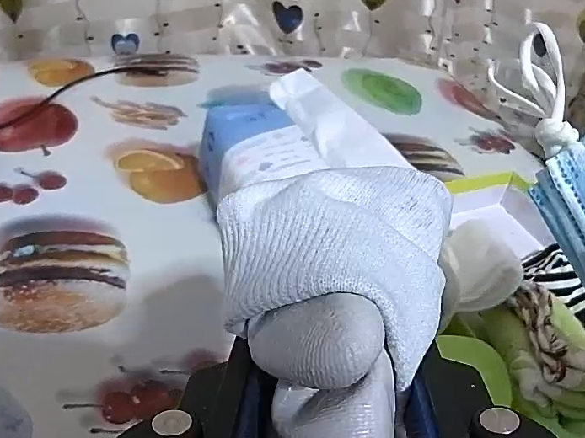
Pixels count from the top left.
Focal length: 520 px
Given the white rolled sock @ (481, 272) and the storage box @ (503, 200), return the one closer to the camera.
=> white rolled sock
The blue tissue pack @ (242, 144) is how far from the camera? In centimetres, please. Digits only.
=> 31.4
